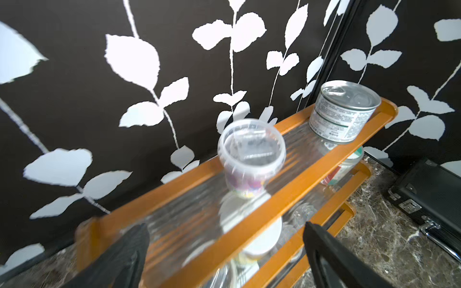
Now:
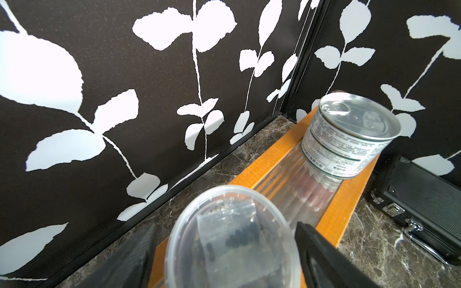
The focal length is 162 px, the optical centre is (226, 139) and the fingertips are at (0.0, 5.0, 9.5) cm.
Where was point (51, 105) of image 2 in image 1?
[140, 84]
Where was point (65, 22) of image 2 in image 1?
[157, 31]
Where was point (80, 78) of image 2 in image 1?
[158, 66]
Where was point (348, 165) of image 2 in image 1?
[340, 130]
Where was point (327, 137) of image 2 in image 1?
[324, 109]
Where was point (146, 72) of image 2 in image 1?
[197, 65]
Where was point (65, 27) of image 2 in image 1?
[157, 34]
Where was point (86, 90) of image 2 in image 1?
[160, 75]
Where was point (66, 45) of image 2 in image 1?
[155, 45]
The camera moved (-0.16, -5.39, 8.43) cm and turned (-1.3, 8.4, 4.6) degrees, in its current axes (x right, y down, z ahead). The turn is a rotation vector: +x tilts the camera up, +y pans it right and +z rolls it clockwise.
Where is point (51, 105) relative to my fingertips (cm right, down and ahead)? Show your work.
In image 1: (140, 84)
Lens distortion: small
Corrected for the turn = (140, 84) rotated by (1.3, -8.4, -4.6) degrees = (101, 83)
Parallax in x = 101 - 51 = 50 px
Pixels from centre = 101 - 226 = -125 px
Depth = (focal length * move right - pixels from centre * move ahead) / parallax = (162 * (-0.16) - (-125) * 8.43) / 50 = (-25.92 - (-1053.75)) / 50 = 1027.83 / 50 = 20.6 cm
Right of the camera ~ -22.3 cm
Down from the camera ~ -4.0 cm
From the fingertips = (right, down, depth) - fingertips = (-22.3, -4.0, 20.6) - (0.0, 5.0, 9.5) = (-22.3, -9.0, 11.1) cm
Between the fingers? no
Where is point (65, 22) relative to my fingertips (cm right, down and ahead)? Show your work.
In image 1: (157, 31)
Lens distortion: small
Corrected for the turn = (157, 31) rotated by (1.3, -8.4, -4.6) degrees = (116, 24)
Parallax in x = 116 - 65 = 51 px
Pixels from centre = 116 - 226 = -110 px
Depth = (focal length * move right - pixels from centre * move ahead) / parallax = (162 * (-0.16) - (-110) * 8.43) / 51 = (-25.92 - (-927.3)) / 51 = 901.38 / 51 = 17.7 cm
Right of the camera ~ -17.7 cm
Down from the camera ~ -12.1 cm
From the fingertips = (right, down, depth) - fingertips = (-17.7, -12.1, 17.7) - (0.0, 5.0, 9.5) = (-17.7, -17.1, 8.2) cm
Between the fingers? no
